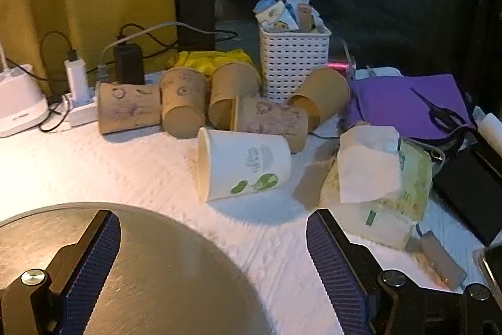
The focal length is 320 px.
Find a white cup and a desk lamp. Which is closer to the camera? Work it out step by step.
White cup: pixel (236, 164), depth: about 28.6 cm
Desk lamp: pixel (17, 101), depth: about 45.5 cm
Depths: 28.6 < 45.5
Closer to the camera: white cup
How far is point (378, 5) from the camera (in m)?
0.63
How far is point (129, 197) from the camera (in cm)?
32.4
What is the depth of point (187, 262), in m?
0.25
